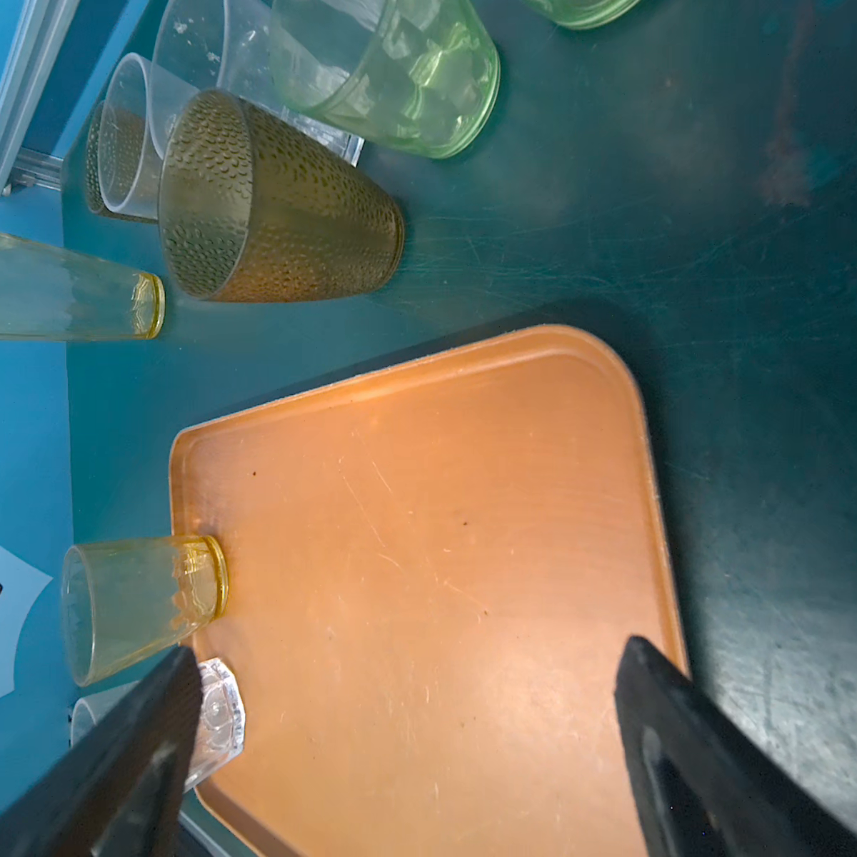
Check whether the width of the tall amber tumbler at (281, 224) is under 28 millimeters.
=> No.
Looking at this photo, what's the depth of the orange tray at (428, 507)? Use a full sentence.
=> The orange tray at (428, 507) lies at roughly 234 millimeters from the camera.
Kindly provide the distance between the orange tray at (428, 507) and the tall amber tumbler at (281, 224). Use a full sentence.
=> As the crow flies, the orange tray at (428, 507) to the tall amber tumbler at (281, 224) is 136 millimeters.
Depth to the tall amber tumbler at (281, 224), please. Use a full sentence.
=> The tall amber tumbler at (281, 224) lies at roughly 184 millimeters from the camera.
